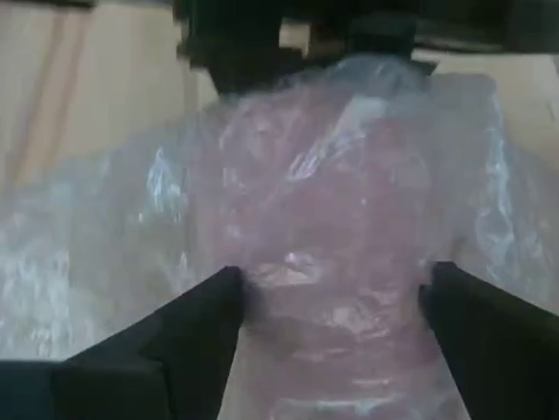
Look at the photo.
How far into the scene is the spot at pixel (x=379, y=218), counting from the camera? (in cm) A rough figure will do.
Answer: The distance between the lens and the spot at pixel (x=379, y=218) is 10cm.
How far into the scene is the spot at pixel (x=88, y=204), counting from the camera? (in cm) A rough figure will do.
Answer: The distance between the lens and the spot at pixel (x=88, y=204) is 15cm.
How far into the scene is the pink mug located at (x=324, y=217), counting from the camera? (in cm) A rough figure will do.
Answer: The distance between the lens and the pink mug located at (x=324, y=217) is 10cm.
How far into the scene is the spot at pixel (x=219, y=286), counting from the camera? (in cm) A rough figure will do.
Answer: The distance between the lens and the spot at pixel (x=219, y=286) is 9cm.
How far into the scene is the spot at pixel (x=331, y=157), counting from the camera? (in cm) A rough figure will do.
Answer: The distance between the lens and the spot at pixel (x=331, y=157) is 10cm.
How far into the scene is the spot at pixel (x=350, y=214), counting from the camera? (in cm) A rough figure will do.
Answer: The distance between the lens and the spot at pixel (x=350, y=214) is 10cm.
